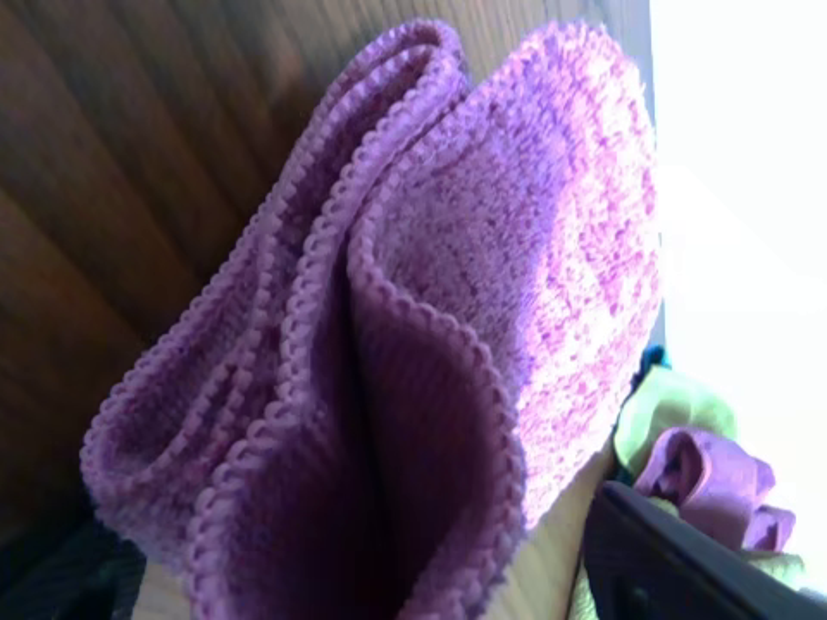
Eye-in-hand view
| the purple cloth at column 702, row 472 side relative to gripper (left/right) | right |
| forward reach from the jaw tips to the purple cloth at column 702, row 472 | 0.25 m |
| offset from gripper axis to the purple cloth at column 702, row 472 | right: 0.26 m; down: 0.22 m |
